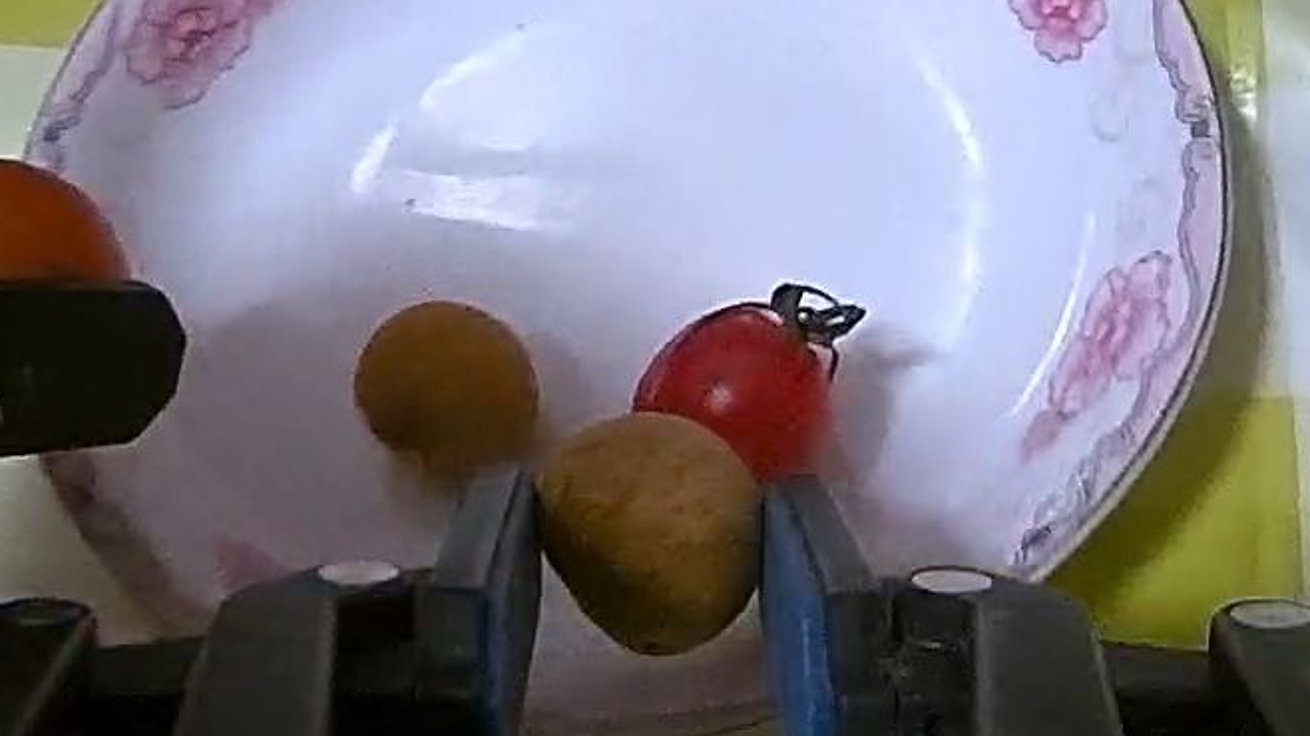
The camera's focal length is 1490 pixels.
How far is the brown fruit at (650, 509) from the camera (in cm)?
15.0
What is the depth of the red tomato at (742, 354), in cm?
19.9
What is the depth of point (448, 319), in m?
0.207
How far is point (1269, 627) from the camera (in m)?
0.087
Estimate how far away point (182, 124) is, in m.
0.245
